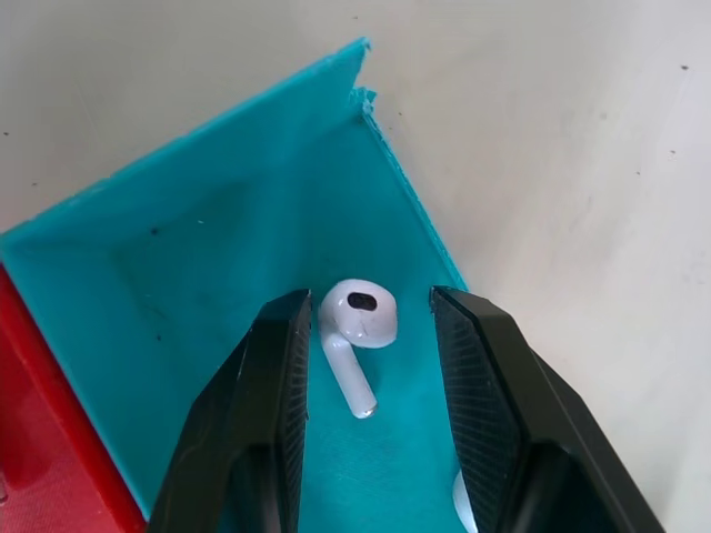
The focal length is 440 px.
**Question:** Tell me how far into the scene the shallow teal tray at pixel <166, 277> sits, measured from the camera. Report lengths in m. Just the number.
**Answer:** 0.105

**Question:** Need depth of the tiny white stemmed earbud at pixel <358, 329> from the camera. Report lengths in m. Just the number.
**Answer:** 0.097

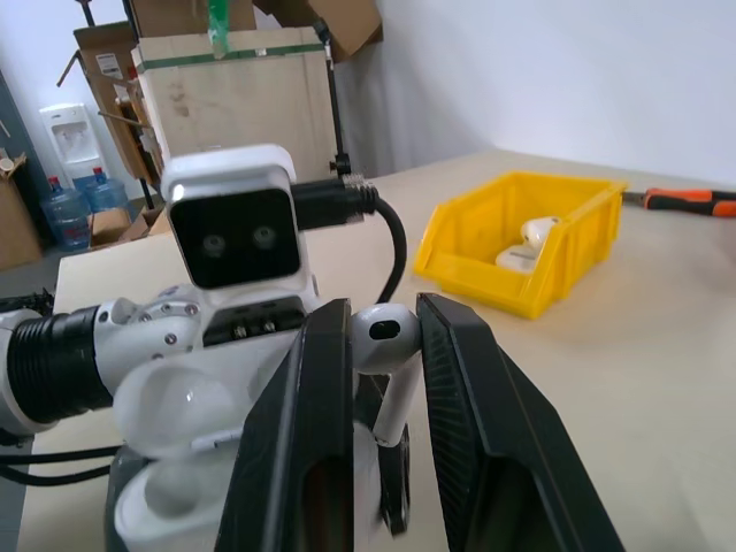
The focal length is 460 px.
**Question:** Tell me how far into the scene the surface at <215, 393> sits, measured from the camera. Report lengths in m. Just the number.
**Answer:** 0.121

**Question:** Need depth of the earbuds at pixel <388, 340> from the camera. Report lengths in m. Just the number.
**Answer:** 0.094

